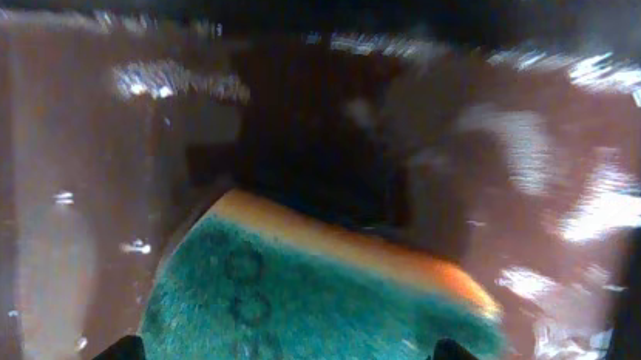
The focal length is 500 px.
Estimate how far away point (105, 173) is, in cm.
12.0
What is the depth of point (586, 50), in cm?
11.0
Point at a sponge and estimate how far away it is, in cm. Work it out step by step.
Position in the image: (300, 315)
Endpoints: (142, 327), (498, 327)
Size in pixels = 498 - 142 = 356 px
True size: about 7.0 cm
Distance from the camera = focal length * true size / size in pixels = 500 * 7.0 / 356 = 9.8 cm
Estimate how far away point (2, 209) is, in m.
0.122
